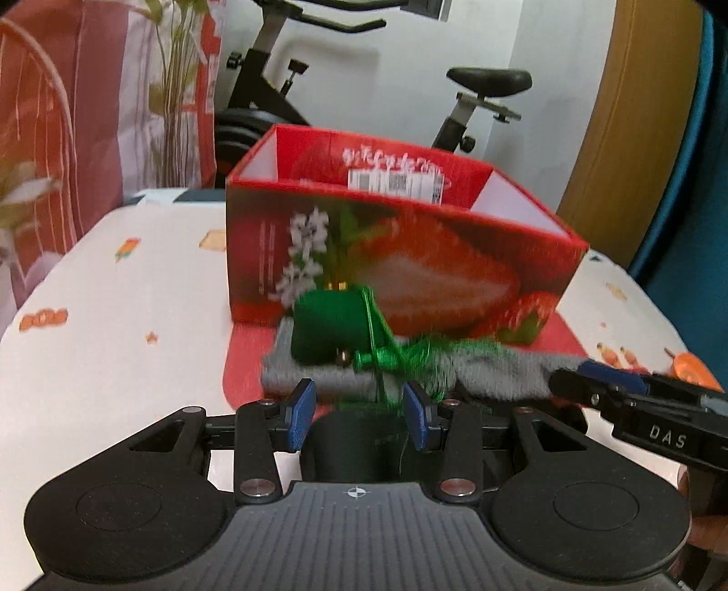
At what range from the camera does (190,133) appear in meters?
0.577

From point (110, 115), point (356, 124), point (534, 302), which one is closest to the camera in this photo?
point (534, 302)

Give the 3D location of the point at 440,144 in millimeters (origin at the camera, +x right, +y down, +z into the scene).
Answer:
(232, -453, 863)

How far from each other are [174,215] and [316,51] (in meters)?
0.867

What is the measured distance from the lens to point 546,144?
0.766m

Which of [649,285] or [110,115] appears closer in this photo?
[110,115]

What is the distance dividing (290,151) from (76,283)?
29.7 cm

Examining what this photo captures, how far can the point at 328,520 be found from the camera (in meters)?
0.051

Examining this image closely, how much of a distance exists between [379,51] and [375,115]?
0.239 m

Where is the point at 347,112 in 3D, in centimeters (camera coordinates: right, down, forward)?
(-3.3, -65.6, 102.1)

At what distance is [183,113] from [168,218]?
29.8 cm

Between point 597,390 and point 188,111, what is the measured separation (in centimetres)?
75.5

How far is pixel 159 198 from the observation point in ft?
1.462

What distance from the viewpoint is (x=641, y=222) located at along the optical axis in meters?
0.670

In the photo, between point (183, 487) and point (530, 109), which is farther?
point (530, 109)

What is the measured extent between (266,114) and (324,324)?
800 mm

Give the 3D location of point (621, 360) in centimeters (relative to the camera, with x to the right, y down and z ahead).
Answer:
(33.3, 7.0, 33.1)

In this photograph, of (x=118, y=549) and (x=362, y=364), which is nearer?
(x=118, y=549)

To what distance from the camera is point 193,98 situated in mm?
543

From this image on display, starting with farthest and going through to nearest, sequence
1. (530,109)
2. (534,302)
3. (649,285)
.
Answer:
(530,109) → (649,285) → (534,302)

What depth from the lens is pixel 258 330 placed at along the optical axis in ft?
0.908

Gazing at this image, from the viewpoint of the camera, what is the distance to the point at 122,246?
33.0 cm

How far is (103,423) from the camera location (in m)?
0.175
